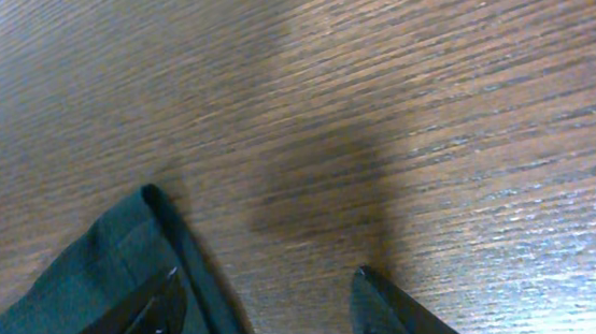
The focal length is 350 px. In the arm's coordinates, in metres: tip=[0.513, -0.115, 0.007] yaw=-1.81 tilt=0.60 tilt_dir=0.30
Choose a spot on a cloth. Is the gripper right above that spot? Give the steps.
Cloth: at (137, 244)
Where the gripper would land: (278, 274)
Error right in the picture ≈ -0.052 m
Error up in the picture ≈ 0.007 m
Picture right, in the arm's axes = (cos(yaw), sin(yaw)) = (cos(-1.81), sin(-1.81)) = (-0.237, -0.972)
Picture up, in the arm's axes = (-sin(yaw), cos(yaw)) = (0.972, -0.237)
Move = error right × picture right + error up × picture up = -0.052 × (-0.237, -0.972) + 0.007 × (0.972, -0.237) = (0.019, 0.049) m
New position = tip + move = (0.513, -0.115) + (0.019, 0.049) = (0.532, -0.066) m
Distance to move = √(0.019² + 0.049²) = 0.053 m
Lined up (within 0.02 m)? 0.053 ≥ 0.02, so no
